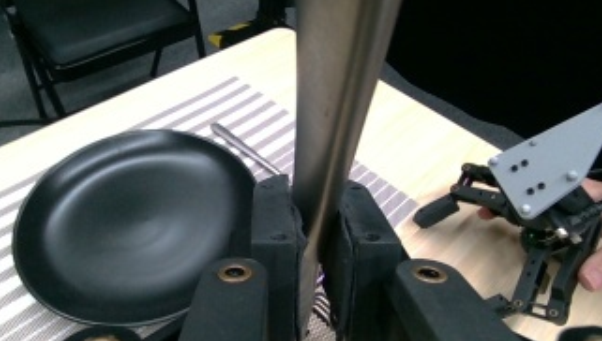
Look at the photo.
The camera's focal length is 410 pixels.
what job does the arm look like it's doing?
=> probably setting the table
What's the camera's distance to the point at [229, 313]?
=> ~6.0 centimeters.
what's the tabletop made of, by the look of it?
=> Looks like light wood or a wood-effect laminate.
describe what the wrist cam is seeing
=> The gripper is holding a shiny metal piece upright, close to the camera, over a light wooden table. A round black plate sits on a striped placemat with another metal handle showing beside it. A second gripper with a hand at it is on the right, and there's a black chair in the background.
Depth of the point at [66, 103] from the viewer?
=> ~138.0 centimeters.
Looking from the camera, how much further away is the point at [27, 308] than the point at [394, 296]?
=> ~22.9 centimeters.
